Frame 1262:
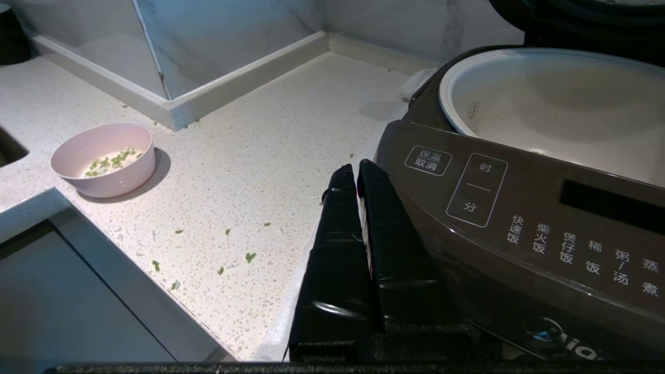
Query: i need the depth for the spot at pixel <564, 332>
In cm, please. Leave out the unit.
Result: 14.0
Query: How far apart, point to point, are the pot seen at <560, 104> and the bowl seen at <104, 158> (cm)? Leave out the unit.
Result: 58.6
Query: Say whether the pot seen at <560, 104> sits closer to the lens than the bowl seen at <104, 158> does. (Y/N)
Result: Y
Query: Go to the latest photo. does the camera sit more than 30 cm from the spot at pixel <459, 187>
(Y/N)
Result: N
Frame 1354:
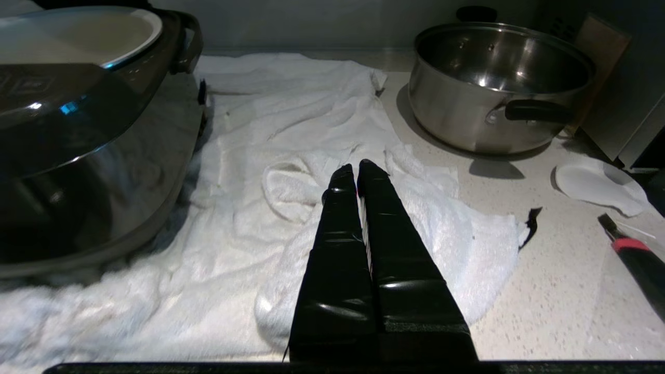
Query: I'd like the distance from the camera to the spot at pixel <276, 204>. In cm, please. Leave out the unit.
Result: 38.5
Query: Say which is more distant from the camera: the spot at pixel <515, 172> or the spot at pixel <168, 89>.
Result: spot at pixel <515, 172>
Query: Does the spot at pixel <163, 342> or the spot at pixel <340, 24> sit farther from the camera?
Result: spot at pixel <340, 24>
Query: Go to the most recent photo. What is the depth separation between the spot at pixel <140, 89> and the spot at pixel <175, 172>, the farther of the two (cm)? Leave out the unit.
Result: 5.0
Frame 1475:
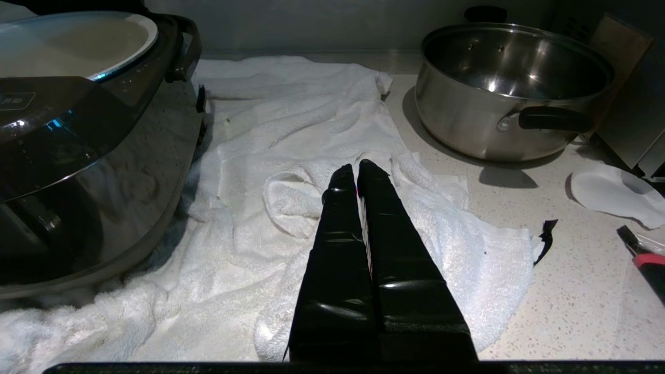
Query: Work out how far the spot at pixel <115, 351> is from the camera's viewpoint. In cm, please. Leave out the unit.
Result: 27.1
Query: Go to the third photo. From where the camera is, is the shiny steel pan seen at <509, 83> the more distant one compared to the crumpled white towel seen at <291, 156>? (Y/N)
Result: Y
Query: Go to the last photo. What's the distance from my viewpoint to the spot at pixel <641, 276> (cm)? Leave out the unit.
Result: 34.5
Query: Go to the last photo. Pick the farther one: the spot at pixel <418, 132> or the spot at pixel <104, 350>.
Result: spot at pixel <418, 132>
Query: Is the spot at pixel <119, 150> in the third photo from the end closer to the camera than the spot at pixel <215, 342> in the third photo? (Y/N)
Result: N
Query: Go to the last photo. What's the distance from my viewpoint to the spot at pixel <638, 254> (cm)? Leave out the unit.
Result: 36.0
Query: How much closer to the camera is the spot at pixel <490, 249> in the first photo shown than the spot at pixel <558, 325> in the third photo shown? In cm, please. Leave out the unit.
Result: 16.5
